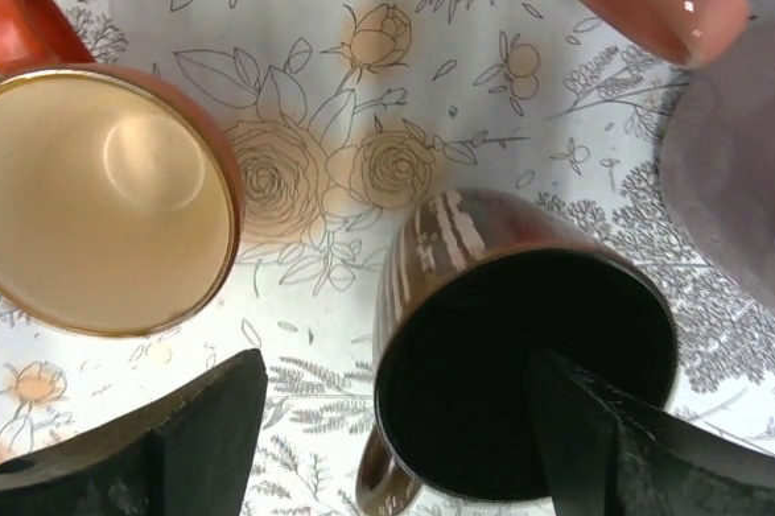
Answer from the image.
Query: Poking the orange mug so it moves away from the image's vertical centre line: left or right side?
Result: Right.
Query: Which side should I shove the orange mug from, left or right, so it slides out of the frame across the more distant side edge?
Result: Left.
